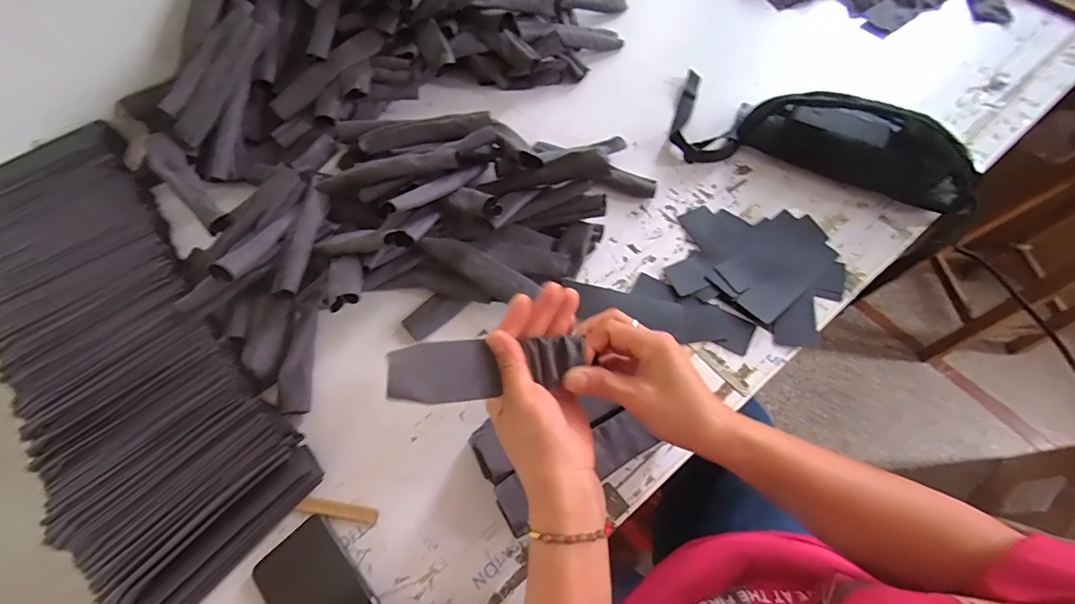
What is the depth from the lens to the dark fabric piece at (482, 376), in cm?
35.0
